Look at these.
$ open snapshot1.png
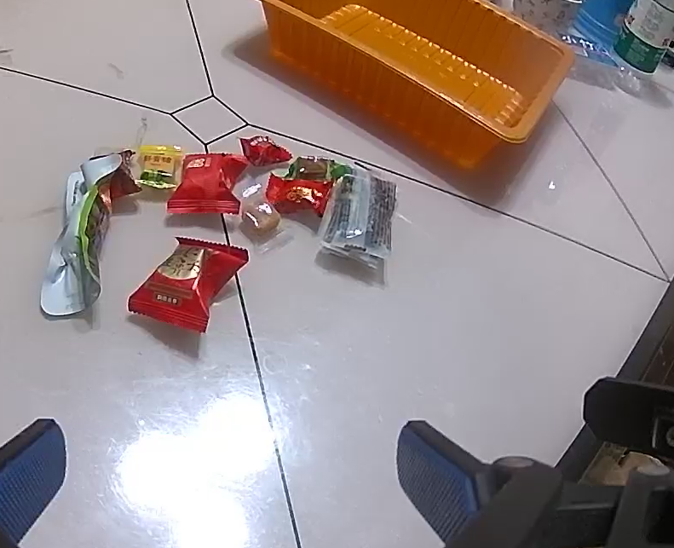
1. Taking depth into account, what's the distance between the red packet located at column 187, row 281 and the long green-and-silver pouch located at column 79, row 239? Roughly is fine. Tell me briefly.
roughly 7 cm
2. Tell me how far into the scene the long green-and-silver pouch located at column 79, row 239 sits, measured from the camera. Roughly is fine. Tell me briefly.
Maybe 35 cm.
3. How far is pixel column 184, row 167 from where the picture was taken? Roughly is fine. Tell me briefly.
44 cm.
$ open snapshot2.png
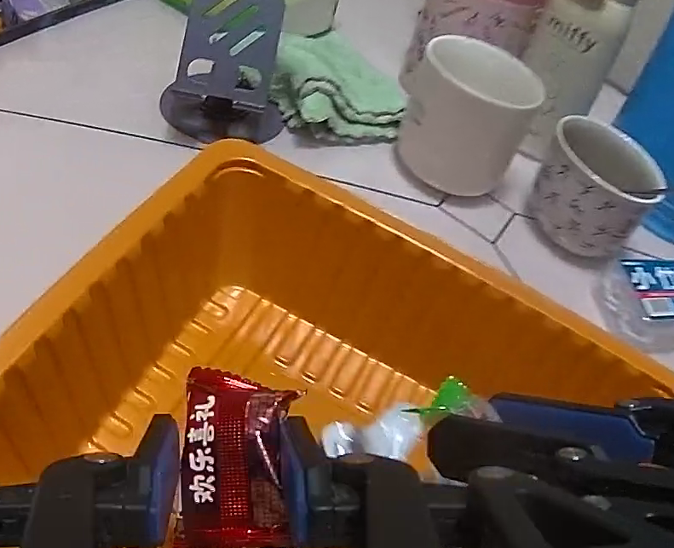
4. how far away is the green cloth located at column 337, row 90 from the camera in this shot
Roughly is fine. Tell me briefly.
Close to 42 cm.
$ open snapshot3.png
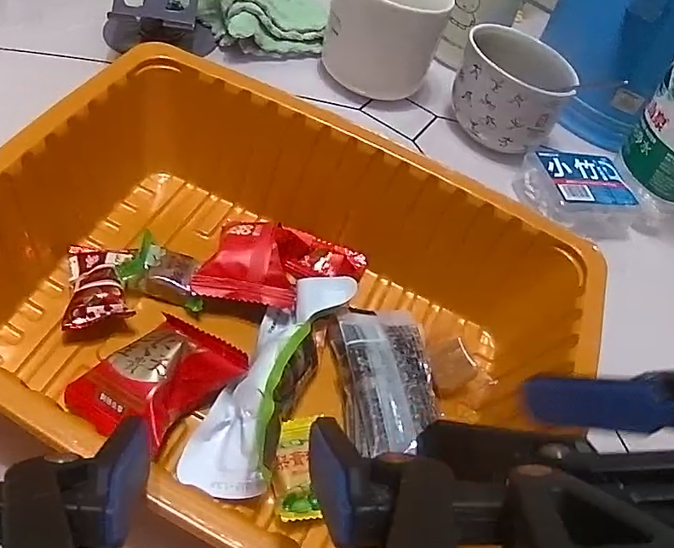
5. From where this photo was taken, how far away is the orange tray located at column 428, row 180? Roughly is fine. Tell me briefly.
About 31 cm.
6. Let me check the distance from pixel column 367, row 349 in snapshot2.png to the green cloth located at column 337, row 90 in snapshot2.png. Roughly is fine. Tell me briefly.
Around 19 cm.
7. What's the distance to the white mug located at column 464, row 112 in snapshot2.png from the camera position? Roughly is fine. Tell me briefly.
Maybe 38 cm.
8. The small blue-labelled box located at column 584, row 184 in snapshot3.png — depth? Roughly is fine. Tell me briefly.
It's 41 cm away.
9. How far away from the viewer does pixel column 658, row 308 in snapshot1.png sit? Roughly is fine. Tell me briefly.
50 cm, roughly.
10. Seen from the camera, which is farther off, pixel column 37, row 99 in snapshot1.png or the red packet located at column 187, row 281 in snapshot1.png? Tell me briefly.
Farther: pixel column 37, row 99 in snapshot1.png
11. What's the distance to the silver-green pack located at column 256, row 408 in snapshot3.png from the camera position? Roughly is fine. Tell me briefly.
The camera is 25 cm from the silver-green pack located at column 256, row 408 in snapshot3.png.
